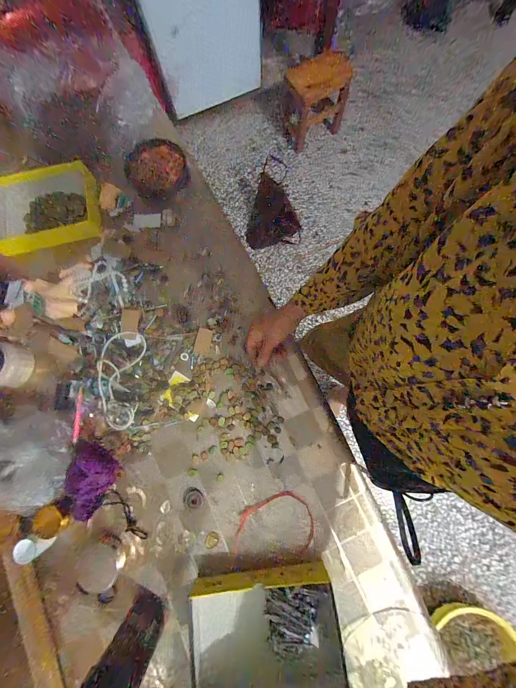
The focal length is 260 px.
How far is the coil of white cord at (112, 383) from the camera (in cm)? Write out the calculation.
Edges: (127, 331), (110, 428)
Real span ≈ 18.7 cm
Span in the image = √((127 - 110)² + (428 - 331)²) = 98 px
Depth = focal length × real span / span in the image = 260 × 18.7 / 98 = 49.6 cm
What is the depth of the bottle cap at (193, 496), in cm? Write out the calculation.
Edges: (192, 486), (192, 509)
Real span ≈ 4.2 cm
Span in the image = 509 - 486 = 23 px
Depth = focal length × real span / span in the image = 260 × 4.2 / 23 = 47.5 cm
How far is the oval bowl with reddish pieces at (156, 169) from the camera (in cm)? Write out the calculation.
Edges: (124, 169), (188, 169)
Real span ≈ 15.0 cm
Span in the image = 188 - 124 = 64 px
Depth = focal length × real span / span in the image = 260 × 15.0 / 64 = 60.9 cm
